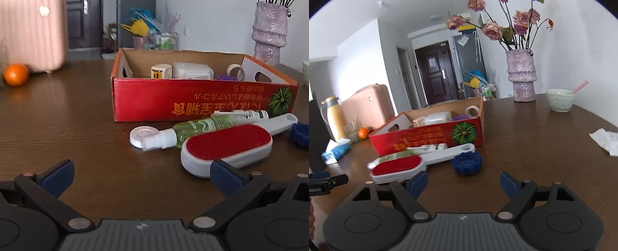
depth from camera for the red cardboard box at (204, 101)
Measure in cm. 31.5 centimetres
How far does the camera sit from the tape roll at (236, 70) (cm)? 51.5 centimetres
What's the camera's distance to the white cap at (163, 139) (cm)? 25.7 centimetres
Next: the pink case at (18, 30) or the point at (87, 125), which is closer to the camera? the point at (87, 125)
